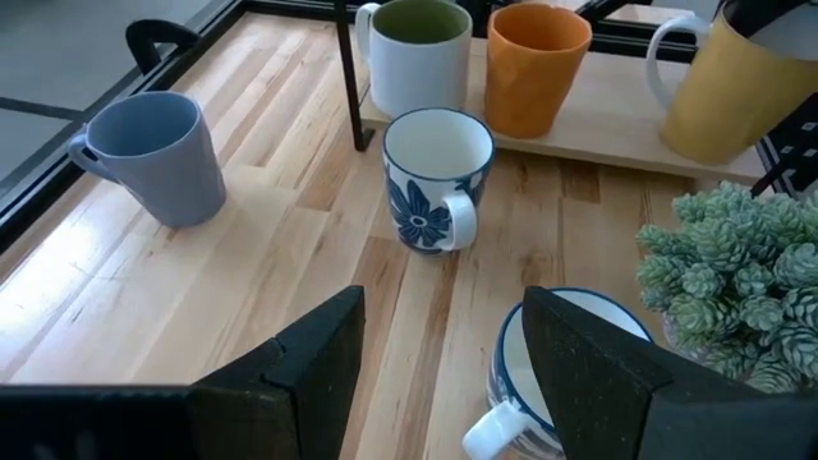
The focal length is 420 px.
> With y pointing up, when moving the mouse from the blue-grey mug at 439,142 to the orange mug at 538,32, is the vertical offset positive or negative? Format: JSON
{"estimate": "positive"}
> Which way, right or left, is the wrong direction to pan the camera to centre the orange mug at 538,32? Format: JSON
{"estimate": "left"}
